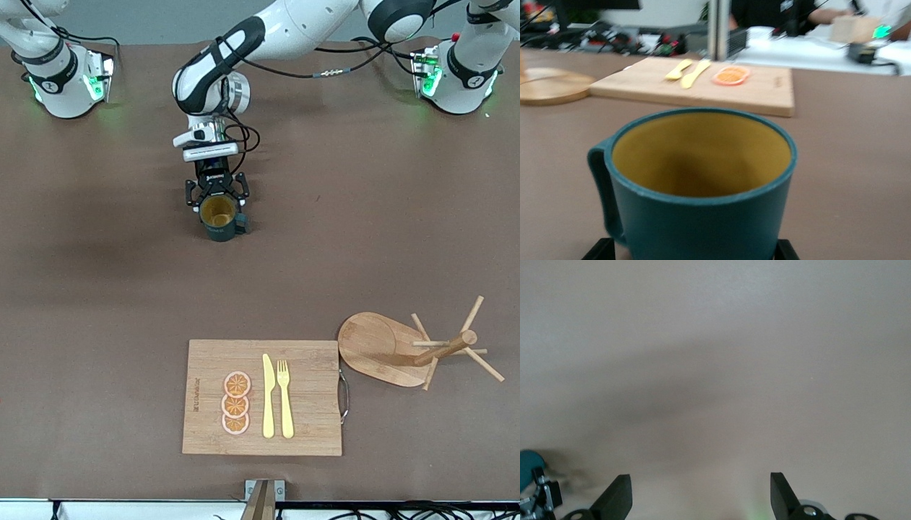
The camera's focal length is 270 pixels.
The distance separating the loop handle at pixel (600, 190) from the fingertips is sixty-seven millimetres.
